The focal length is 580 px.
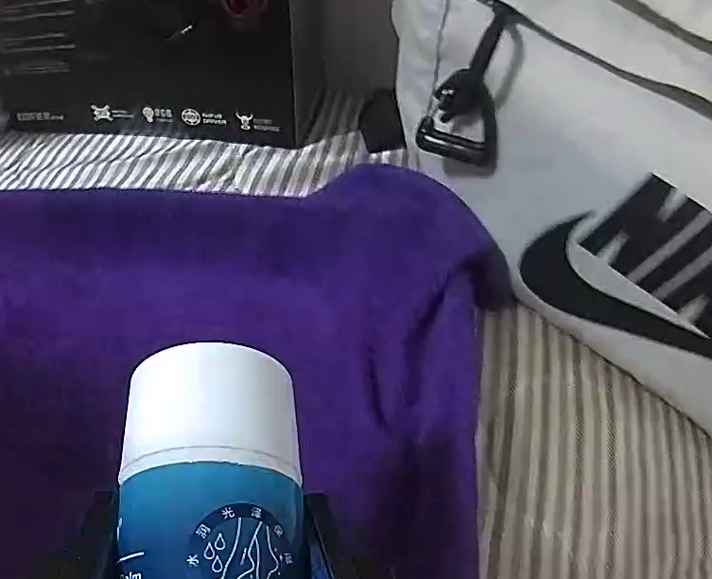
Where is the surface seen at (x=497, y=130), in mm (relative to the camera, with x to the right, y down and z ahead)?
(58, -63, 221)

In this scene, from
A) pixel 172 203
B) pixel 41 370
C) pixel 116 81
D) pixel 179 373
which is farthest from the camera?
pixel 116 81

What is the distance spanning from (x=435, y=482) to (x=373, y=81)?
0.993 ft

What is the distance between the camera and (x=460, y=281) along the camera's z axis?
0.225 metres

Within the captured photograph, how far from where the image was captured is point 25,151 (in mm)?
346

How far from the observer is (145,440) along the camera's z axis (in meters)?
0.096

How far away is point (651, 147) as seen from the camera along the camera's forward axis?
18.7cm

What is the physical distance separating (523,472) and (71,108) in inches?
13.46

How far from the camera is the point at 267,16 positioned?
0.288 m

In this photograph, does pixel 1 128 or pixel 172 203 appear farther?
pixel 1 128

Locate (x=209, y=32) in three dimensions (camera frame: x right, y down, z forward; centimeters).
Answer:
(-7.4, -14.6, 29.7)

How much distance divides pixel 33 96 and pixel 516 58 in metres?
0.308

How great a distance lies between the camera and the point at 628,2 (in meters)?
0.184

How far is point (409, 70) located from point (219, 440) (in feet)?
0.671

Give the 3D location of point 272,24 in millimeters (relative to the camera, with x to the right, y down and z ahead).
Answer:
(-37, -144, 290)

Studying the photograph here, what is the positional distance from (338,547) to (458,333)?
5.08 inches

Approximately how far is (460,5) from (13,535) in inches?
10.44

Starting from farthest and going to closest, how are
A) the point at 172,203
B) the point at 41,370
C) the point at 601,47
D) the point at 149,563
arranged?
1. the point at 172,203
2. the point at 41,370
3. the point at 601,47
4. the point at 149,563

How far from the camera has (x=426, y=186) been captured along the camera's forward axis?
0.815 ft

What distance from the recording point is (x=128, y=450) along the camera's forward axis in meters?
0.098

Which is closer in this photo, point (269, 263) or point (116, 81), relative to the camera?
point (269, 263)

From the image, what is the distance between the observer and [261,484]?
0.304 ft
